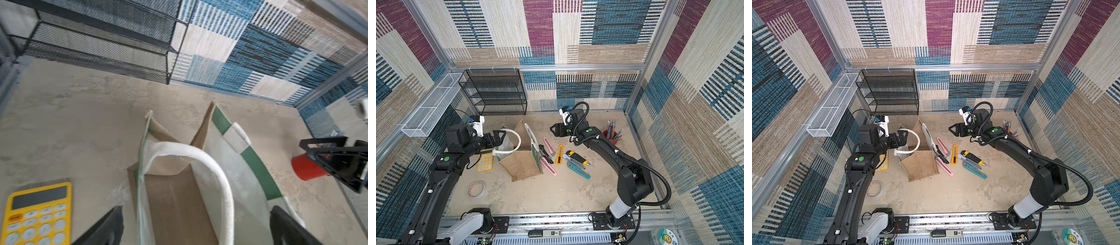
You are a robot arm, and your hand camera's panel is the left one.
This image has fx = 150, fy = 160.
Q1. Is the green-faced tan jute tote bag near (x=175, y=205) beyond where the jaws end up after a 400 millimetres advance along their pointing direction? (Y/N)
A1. N

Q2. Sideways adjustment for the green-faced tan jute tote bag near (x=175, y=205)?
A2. left by 52 millimetres

